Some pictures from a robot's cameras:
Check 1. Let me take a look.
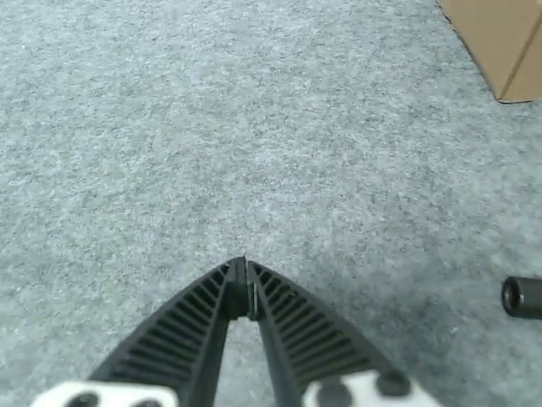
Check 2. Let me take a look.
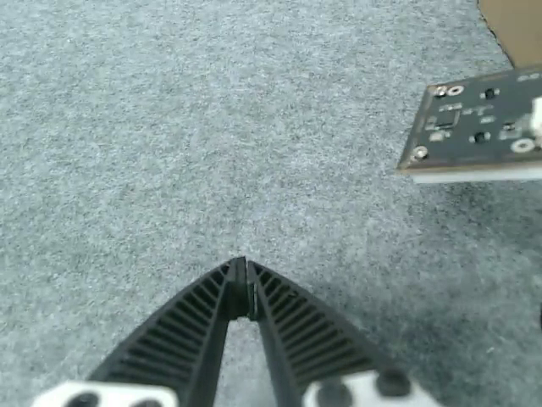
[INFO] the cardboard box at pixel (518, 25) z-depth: 0.255 m.
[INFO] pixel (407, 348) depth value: 0.175 m.
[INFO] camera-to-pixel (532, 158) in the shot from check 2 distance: 0.127 m.
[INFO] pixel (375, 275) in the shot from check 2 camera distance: 0.195 m.
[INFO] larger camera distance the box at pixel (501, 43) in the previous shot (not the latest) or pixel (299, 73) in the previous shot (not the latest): Pixel (299, 73) in the previous shot (not the latest).
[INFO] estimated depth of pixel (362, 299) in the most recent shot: 0.189 m.
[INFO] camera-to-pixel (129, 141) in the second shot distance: 0.268 m.
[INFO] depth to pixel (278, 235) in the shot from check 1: 0.209 m.
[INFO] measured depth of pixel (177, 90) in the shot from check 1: 0.285 m.
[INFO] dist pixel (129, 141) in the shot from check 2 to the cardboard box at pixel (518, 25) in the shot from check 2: 0.276 m.
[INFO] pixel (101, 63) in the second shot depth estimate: 0.325 m.
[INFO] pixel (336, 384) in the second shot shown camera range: 0.076 m.
